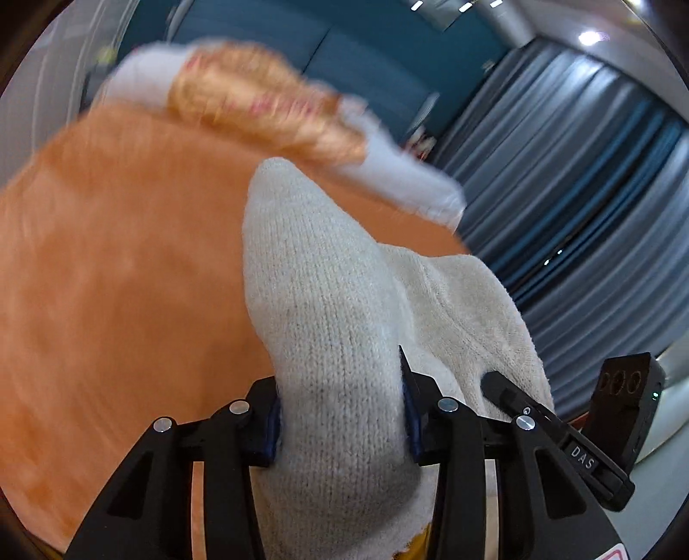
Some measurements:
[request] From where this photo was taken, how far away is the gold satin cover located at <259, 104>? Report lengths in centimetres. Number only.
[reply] 68
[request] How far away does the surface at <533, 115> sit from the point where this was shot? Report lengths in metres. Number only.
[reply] 1.19
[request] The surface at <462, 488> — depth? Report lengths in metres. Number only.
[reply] 0.05
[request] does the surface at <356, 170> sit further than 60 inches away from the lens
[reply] no
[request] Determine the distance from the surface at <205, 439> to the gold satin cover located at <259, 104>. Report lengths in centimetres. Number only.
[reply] 92
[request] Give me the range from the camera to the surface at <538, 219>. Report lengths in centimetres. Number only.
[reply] 124
